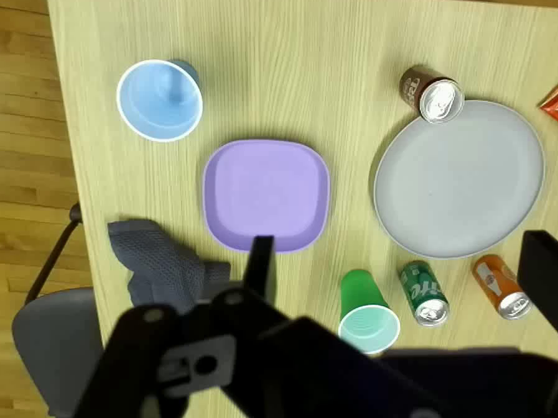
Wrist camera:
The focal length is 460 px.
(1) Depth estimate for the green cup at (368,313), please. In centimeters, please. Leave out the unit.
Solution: 69.6
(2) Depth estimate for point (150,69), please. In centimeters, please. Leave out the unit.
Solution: 58.5
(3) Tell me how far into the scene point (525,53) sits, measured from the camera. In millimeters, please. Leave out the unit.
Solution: 598
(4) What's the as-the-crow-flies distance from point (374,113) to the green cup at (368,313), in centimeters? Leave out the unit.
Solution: 30.3
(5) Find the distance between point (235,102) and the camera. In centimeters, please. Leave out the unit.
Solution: 63.4
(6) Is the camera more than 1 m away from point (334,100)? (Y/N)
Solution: N
